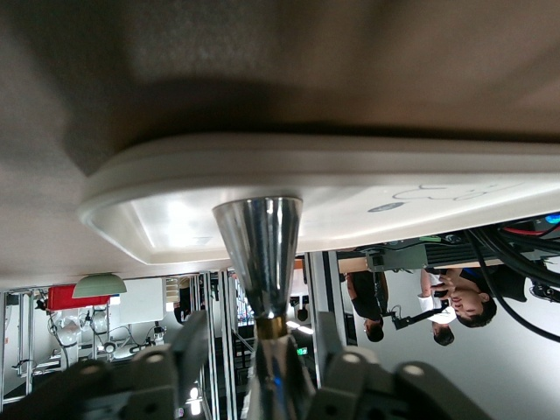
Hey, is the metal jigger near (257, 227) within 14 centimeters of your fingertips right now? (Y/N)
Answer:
Y.
